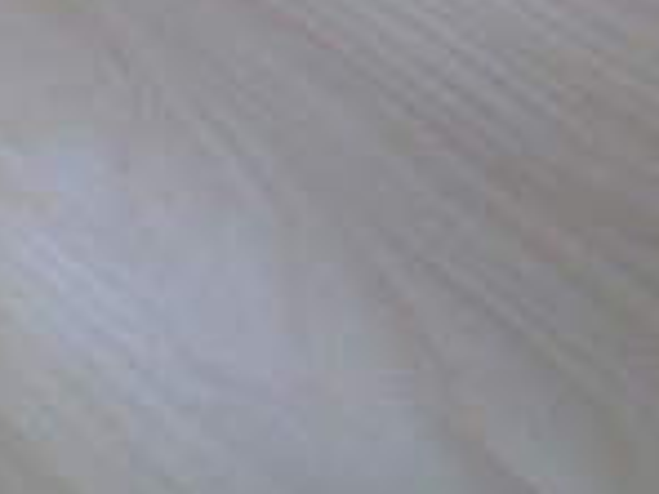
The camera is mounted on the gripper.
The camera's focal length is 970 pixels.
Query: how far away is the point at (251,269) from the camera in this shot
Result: Roughly 16.4 cm.
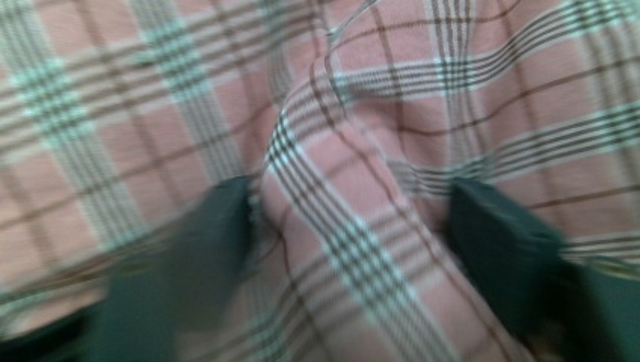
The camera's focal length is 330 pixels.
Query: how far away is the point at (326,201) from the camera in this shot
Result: Roughly 9.8 cm.
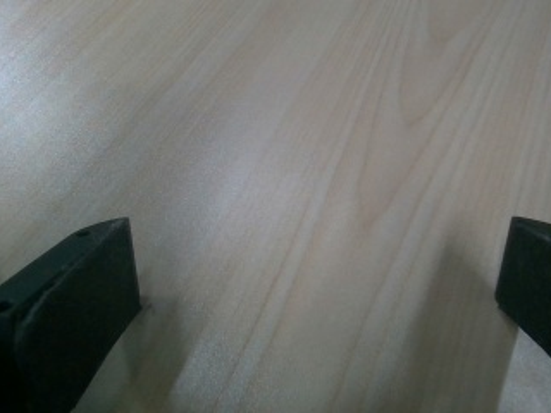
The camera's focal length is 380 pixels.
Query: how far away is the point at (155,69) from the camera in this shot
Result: Roughly 13.9 cm.
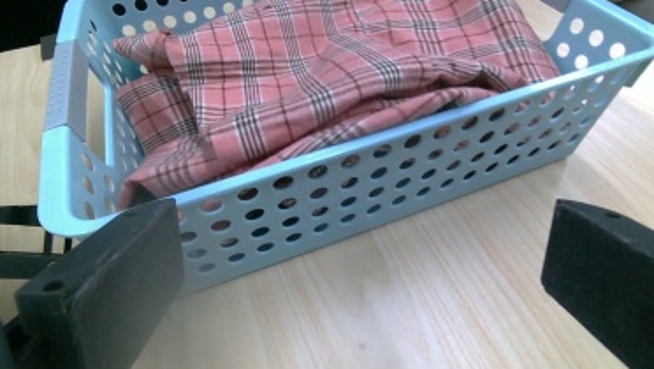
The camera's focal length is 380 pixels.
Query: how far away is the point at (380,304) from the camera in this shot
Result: Roughly 19.5 cm.
